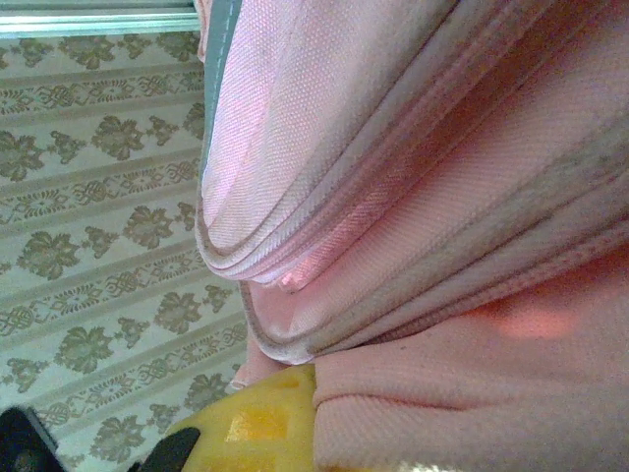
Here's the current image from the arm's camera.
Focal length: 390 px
I'd like the distance from the camera to pixel (188, 212). [cm] Leave out the unit.
62.0

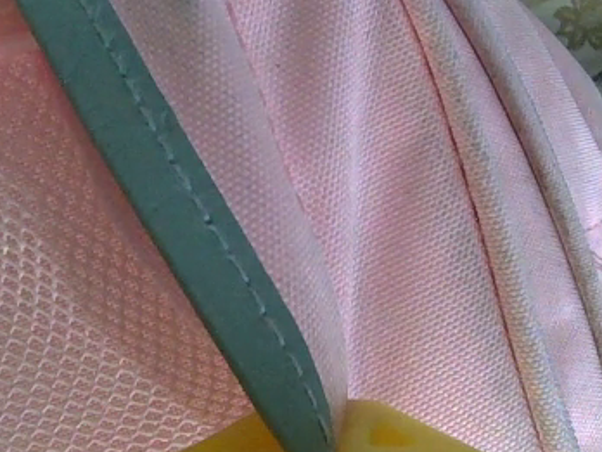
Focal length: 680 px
I'd like the distance from the camera to pixel (313, 148). [cm] Leave out the unit.
11.3

